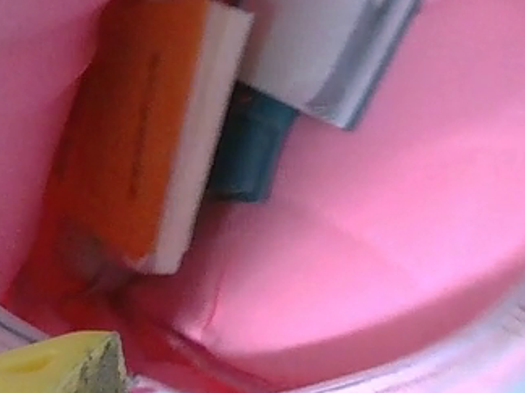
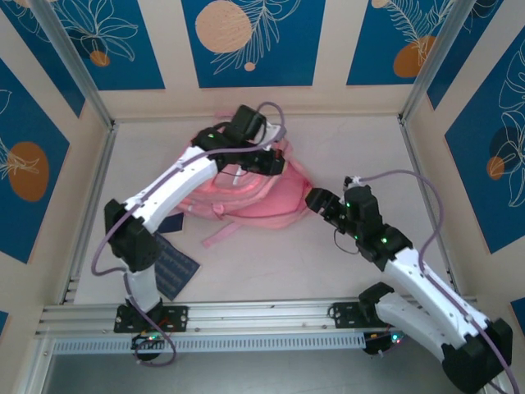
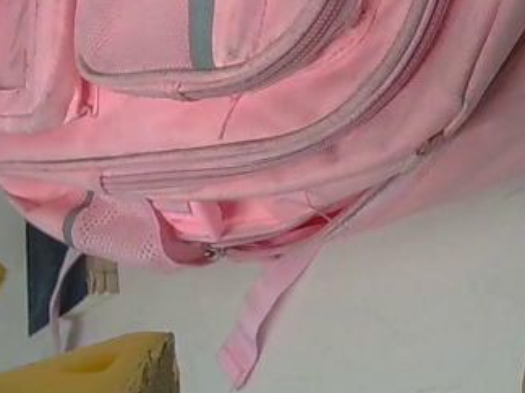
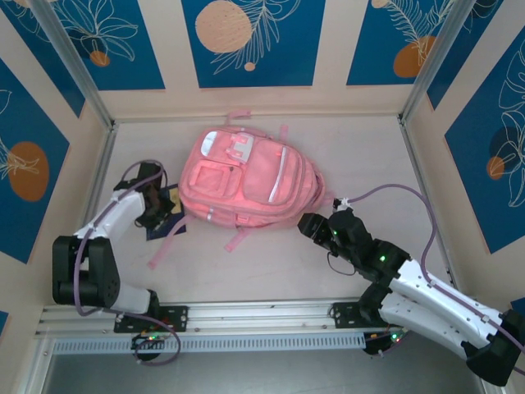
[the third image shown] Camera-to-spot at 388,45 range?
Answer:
6.9 inches
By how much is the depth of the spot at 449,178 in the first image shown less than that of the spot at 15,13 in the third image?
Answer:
2.4 inches
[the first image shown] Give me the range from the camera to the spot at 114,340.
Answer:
3.9 inches
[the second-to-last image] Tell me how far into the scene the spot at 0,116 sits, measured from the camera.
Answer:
13.7 inches
